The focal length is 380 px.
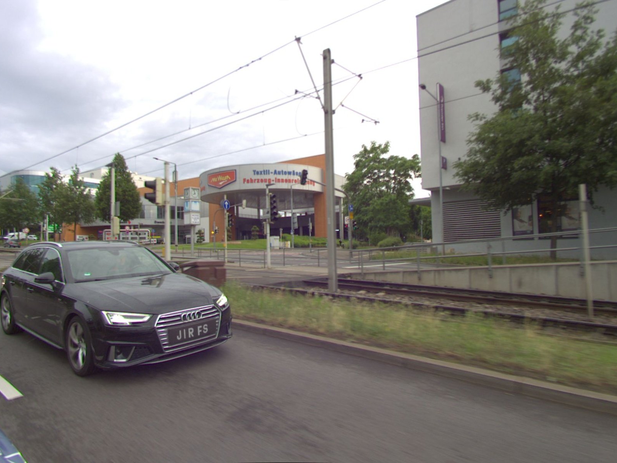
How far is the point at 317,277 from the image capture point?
1537 cm

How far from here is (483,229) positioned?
110 feet

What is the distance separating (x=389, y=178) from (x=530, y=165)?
3390cm

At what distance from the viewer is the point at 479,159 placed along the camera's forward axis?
26.1m

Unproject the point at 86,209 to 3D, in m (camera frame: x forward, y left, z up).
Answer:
(63.41, 37.83, 3.68)

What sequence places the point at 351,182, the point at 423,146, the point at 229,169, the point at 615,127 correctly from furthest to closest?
the point at 229,169, the point at 351,182, the point at 423,146, the point at 615,127

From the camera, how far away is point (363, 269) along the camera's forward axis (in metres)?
18.2

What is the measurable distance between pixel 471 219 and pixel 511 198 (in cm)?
1003

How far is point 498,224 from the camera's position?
3280 centimetres

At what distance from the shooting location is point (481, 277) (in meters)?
13.0

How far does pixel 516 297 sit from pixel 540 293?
1454mm

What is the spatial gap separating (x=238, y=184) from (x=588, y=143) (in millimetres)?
61095

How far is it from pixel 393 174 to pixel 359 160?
618 cm

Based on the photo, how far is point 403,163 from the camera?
4965 cm

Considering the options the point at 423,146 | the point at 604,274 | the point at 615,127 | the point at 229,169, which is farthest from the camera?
the point at 229,169

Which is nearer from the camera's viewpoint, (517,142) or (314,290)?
(314,290)

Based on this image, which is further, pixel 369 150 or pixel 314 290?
pixel 369 150

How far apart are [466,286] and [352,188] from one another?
39.7 m

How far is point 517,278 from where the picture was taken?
485 inches

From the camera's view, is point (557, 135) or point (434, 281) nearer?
point (434, 281)

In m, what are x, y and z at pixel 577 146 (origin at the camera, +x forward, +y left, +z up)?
(20.97, -14.03, 4.33)

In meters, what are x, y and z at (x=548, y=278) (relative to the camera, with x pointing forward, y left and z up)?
(11.80, -7.05, -1.34)

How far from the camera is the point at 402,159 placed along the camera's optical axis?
5303cm
